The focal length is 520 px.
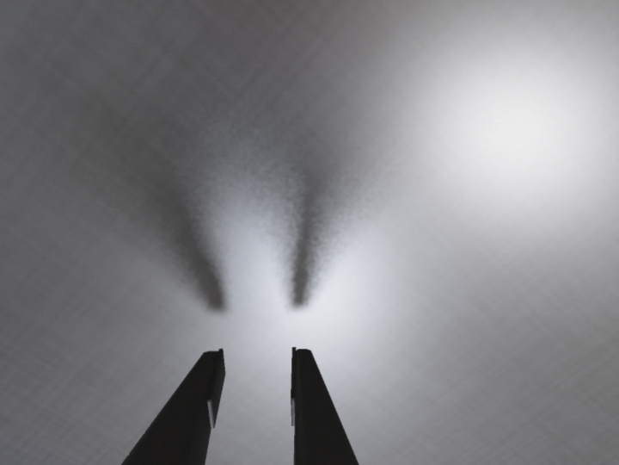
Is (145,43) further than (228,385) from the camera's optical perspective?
No

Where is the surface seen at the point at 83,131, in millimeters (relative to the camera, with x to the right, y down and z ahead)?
(-41, -18, 94)

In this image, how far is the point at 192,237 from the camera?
103 millimetres

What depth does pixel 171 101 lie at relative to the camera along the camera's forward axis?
9.2 cm

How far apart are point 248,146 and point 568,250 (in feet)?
0.225

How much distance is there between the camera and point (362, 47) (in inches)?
3.52

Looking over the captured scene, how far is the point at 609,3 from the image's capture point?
0.287 ft

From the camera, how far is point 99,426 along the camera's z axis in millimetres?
123

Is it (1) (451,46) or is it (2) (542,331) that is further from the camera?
(2) (542,331)

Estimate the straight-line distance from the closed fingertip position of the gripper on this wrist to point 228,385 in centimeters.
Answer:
2.1

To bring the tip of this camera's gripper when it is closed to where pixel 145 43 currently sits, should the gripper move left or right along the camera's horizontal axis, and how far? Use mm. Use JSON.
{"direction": "left", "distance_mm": 18}

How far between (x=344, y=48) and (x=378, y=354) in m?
0.066

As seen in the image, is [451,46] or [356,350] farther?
[356,350]

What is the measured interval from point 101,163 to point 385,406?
0.272 ft

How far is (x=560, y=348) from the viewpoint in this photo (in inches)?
4.62

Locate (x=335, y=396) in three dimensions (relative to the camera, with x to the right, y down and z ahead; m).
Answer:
(0.006, 0.038, 0.121)

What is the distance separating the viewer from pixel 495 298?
11.1 centimetres

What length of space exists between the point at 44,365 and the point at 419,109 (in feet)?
0.318

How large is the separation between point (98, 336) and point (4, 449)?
1.69 inches

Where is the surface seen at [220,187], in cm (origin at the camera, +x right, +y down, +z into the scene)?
(-1.7, -0.9, 9.9)

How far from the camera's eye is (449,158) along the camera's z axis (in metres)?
0.098

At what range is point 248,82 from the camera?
0.299 ft

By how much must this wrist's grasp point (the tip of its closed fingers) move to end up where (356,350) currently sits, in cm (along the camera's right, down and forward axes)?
(2.1, 0.1, 1.4)

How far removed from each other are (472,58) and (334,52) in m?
0.024
